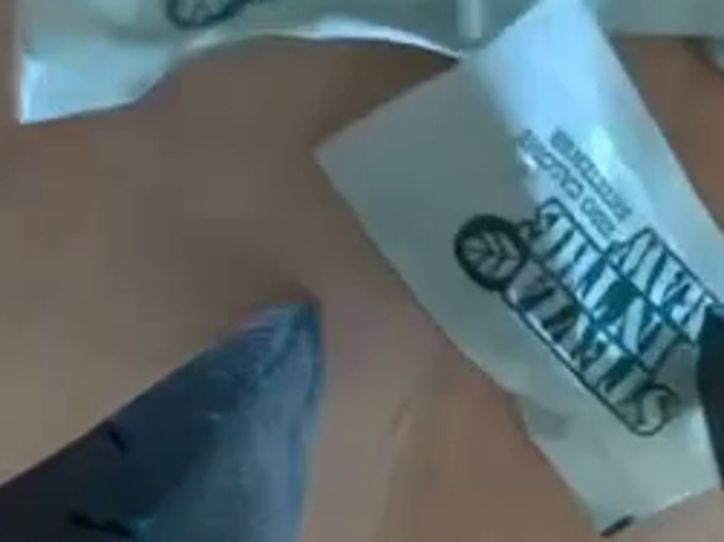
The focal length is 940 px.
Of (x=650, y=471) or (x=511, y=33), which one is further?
(x=650, y=471)

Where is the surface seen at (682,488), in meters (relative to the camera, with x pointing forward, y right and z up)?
(0.114, 0.039, -0.026)

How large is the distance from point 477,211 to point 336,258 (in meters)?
0.017

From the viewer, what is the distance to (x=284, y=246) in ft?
0.344

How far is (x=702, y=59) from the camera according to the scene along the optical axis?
0.096 m

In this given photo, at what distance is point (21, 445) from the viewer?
0.114 metres

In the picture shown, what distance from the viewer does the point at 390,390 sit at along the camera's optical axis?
0.365ft

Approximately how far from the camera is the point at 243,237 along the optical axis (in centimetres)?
10.4

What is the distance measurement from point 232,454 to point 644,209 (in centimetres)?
5.1

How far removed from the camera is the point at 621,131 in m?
0.097

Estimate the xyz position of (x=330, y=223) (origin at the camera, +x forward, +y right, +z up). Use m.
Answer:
(0.104, -0.003, 0.005)

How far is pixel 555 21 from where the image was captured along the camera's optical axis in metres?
0.092

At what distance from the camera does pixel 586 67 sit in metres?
0.094

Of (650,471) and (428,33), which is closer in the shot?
(428,33)

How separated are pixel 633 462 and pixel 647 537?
0.49 inches

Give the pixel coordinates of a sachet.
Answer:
[581, 318]
